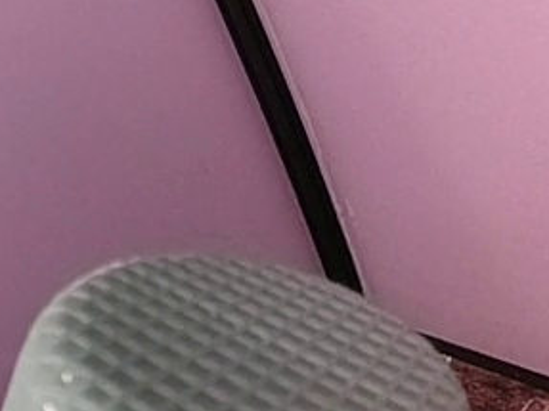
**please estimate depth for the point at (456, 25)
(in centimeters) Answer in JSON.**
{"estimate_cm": 54.2}

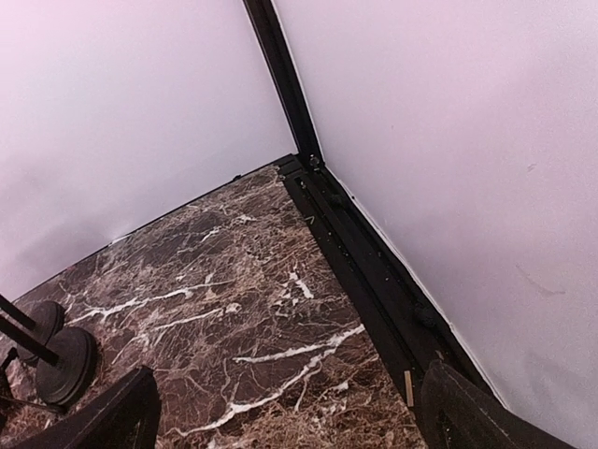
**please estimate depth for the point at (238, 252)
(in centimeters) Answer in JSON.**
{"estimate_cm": 36.3}

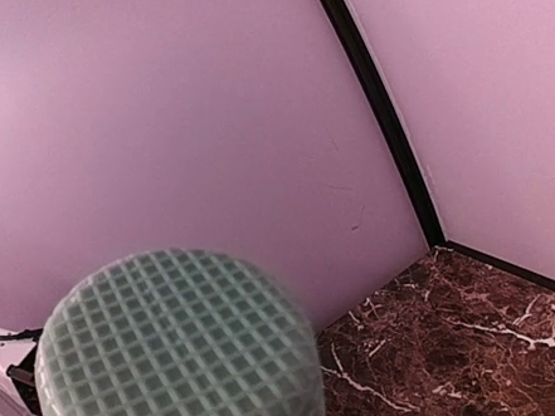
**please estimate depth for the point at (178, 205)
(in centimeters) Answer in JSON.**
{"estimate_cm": 70.0}

